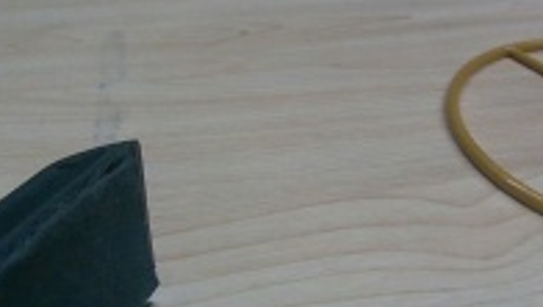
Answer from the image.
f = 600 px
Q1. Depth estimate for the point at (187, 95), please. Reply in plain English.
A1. The point at (187, 95) sits 27 centimeters from the camera.

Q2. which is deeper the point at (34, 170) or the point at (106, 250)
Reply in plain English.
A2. When the point at (34, 170) and the point at (106, 250) are compared by camera distance, the farther is the point at (34, 170).

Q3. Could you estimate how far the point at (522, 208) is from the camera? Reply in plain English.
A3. The point at (522, 208) sits 20 centimeters from the camera.

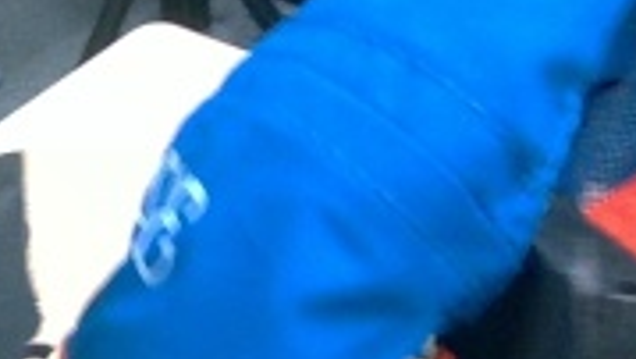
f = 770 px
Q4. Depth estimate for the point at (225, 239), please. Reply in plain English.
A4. The point at (225, 239) sits 7 centimeters from the camera.

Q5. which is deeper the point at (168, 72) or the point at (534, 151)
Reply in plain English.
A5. When the point at (168, 72) and the point at (534, 151) are compared by camera distance, the farther is the point at (168, 72).

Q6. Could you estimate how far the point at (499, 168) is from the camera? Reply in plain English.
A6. The point at (499, 168) sits 8 centimeters from the camera.

